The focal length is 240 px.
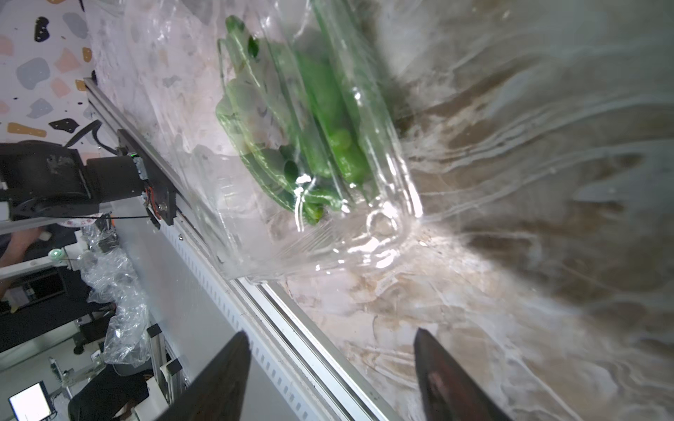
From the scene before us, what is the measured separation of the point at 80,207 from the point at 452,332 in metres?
0.457

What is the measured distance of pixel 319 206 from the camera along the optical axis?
0.157m

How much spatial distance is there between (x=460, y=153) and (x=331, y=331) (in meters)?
0.165

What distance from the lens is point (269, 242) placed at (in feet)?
0.753

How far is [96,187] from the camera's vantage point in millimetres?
334

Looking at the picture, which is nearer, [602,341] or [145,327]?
[602,341]

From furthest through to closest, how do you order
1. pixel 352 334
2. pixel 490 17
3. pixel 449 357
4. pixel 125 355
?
pixel 125 355
pixel 352 334
pixel 490 17
pixel 449 357

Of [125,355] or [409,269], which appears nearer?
[409,269]

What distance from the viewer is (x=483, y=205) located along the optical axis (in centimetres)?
11.4

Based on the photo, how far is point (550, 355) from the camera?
0.368ft

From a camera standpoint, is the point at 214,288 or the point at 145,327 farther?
the point at 145,327

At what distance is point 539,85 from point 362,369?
0.669ft

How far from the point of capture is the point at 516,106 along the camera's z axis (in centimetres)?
9.9

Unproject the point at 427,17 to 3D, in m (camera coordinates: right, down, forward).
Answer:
(0.044, -0.084, 0.110)

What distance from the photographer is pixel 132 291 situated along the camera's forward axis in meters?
0.603

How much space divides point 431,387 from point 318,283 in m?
0.128

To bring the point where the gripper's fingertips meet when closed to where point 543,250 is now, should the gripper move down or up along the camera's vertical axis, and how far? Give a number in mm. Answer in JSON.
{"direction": "up", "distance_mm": 33}

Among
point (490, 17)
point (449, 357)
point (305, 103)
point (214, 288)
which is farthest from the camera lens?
point (214, 288)

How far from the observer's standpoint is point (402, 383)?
0.171m

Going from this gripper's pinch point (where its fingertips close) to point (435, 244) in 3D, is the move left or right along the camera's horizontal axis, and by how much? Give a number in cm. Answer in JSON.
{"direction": "right", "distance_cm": 5.8}

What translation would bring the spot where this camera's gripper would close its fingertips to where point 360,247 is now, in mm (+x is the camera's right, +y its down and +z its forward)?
(19, -25, 69)

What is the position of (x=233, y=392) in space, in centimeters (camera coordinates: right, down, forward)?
(-3.4, 5.9, 8.1)

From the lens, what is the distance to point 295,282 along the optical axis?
0.219 m

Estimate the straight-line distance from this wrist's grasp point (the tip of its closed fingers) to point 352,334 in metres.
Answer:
0.105

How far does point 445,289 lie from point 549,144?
0.082 metres

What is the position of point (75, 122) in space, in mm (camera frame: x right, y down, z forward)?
(-575, -180, 526)

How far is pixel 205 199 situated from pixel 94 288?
63.6cm
